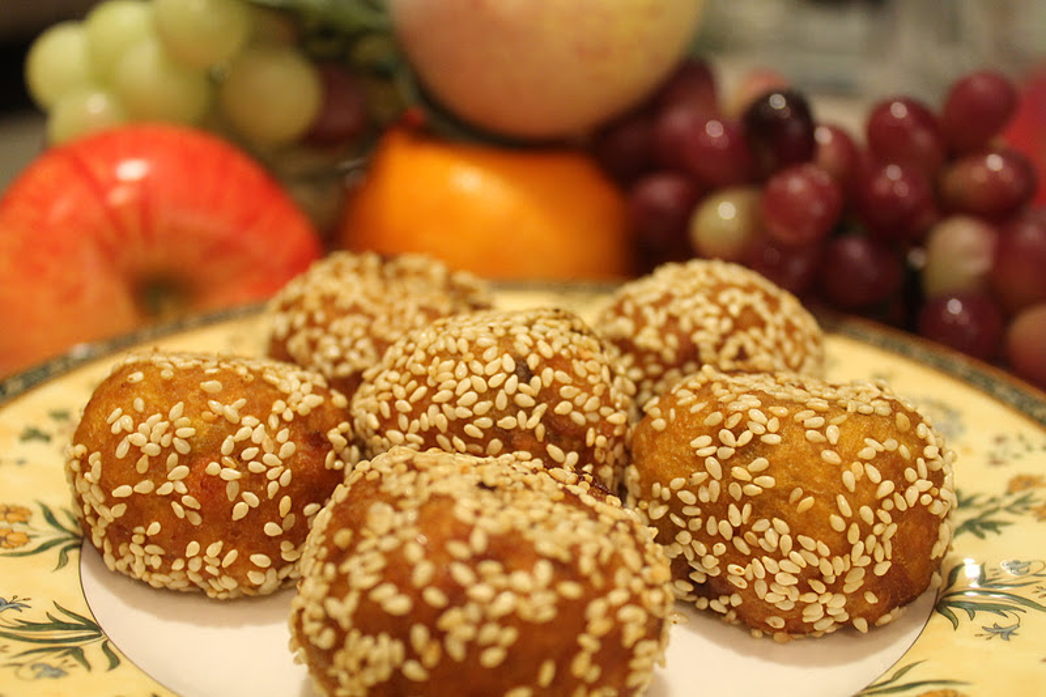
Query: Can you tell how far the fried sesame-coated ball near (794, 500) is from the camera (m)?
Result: 0.22 metres
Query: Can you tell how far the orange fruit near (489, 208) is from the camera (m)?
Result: 0.32 metres
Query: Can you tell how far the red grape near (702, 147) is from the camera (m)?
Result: 0.31 metres
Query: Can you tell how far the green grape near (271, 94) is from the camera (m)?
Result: 0.32 metres
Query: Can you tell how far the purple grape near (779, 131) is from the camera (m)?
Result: 0.30 metres
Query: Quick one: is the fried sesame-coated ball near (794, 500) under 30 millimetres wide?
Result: No
